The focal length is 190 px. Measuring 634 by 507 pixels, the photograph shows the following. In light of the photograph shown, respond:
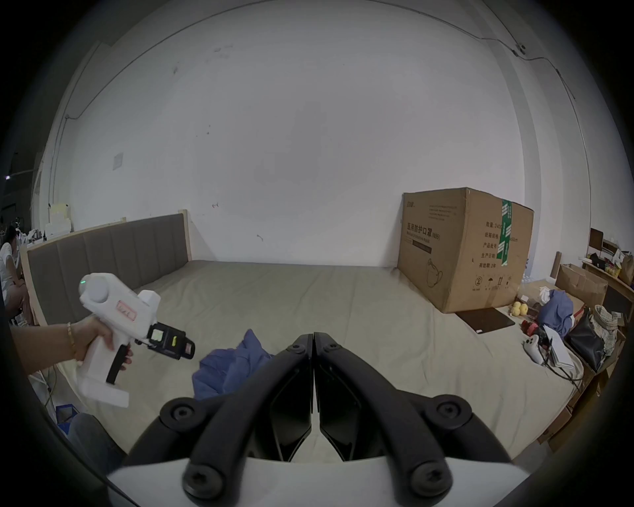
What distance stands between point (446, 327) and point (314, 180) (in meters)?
1.029

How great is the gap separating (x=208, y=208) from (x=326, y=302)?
1.046 m

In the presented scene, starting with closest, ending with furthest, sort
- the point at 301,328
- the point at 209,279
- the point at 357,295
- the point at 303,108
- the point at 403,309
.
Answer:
1. the point at 301,328
2. the point at 403,309
3. the point at 357,295
4. the point at 209,279
5. the point at 303,108

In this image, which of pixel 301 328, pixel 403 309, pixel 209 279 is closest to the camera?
pixel 301 328

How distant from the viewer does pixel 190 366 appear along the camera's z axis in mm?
350

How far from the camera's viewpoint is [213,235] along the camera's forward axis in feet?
3.966

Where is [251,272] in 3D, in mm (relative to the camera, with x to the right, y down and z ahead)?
(-373, 108, 1029)

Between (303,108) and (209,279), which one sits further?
(303,108)

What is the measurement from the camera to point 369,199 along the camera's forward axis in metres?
1.118

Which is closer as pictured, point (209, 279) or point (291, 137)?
point (209, 279)

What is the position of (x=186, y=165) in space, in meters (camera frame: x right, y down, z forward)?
(-0.974, -0.661, 1.083)

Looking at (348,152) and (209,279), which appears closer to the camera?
(209,279)

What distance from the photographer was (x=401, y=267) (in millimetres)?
1139

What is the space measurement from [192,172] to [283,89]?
2.855ft

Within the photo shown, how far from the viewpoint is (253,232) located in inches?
47.14

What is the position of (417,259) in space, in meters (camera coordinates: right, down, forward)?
(0.536, 0.029, 0.912)

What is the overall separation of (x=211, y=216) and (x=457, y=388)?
1.523m

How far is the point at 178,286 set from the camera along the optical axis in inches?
30.79

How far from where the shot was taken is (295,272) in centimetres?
105.6

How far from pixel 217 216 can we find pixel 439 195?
4.355ft

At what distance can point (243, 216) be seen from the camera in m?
1.173

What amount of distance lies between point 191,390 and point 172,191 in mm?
1439

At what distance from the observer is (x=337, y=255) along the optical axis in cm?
121.8
